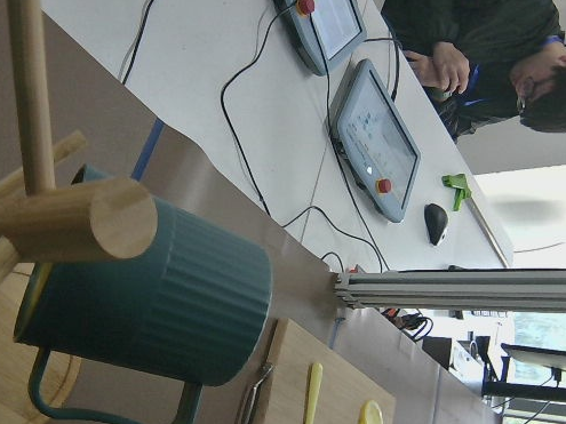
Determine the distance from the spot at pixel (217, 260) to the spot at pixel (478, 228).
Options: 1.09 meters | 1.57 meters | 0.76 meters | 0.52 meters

1.57 meters

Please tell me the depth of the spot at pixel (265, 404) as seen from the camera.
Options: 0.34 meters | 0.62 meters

0.62 meters

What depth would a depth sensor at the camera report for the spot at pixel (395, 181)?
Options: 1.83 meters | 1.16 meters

1.16 meters

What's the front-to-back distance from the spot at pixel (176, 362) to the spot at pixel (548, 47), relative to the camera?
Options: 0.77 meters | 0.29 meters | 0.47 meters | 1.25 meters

1.25 meters

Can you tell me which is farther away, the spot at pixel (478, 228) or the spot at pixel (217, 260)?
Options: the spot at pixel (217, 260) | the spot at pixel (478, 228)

the spot at pixel (478, 228)

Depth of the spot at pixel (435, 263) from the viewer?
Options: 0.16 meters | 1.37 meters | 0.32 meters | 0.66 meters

1.37 meters

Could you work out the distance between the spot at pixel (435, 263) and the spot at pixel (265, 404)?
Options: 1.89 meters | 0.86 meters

0.86 meters

